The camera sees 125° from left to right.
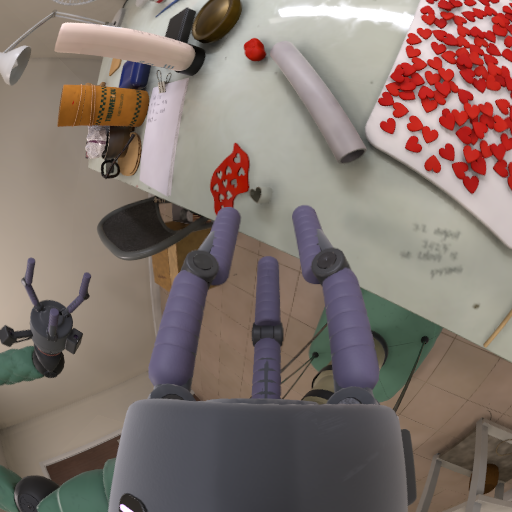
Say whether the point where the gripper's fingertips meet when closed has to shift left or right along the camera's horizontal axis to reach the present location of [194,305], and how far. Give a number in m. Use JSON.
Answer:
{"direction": "left", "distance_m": 0.027}

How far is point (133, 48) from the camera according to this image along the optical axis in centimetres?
15.1

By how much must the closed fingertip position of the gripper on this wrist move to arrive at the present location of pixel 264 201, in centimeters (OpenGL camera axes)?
(0.2, 4.3, -7.7)

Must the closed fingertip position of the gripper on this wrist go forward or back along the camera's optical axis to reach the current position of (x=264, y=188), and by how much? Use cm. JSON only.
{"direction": "forward", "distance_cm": 7.0}

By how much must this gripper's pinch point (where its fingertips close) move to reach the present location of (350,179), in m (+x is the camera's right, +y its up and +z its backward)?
(0.064, 0.051, -0.029)

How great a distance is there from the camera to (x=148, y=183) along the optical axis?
36.6 centimetres

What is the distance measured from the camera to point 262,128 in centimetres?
19.9

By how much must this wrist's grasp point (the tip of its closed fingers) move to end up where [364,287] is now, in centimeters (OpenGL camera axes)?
(7.9, -3.1, -3.9)

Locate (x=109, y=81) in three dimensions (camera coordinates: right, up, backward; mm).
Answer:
(-469, 559, -498)

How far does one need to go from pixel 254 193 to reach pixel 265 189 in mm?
14

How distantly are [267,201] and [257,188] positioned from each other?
0.017 metres

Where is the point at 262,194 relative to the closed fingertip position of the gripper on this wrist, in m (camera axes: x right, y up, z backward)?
(0.000, 0.047, -0.068)

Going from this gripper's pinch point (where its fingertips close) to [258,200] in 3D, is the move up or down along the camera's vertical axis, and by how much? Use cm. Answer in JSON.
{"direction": "up", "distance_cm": 4.4}

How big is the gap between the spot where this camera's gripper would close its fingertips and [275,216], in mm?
88

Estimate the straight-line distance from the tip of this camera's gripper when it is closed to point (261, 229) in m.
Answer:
0.098

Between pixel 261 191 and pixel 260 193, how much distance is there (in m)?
0.020

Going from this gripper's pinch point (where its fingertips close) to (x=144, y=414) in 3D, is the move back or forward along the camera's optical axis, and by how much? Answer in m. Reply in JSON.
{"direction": "back", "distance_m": 0.093}

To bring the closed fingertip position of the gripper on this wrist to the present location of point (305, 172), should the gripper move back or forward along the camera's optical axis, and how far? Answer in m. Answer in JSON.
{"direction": "forward", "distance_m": 0.052}

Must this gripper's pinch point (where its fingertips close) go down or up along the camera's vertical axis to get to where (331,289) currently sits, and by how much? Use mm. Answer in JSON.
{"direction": "down", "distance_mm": 17}

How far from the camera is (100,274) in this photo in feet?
5.473
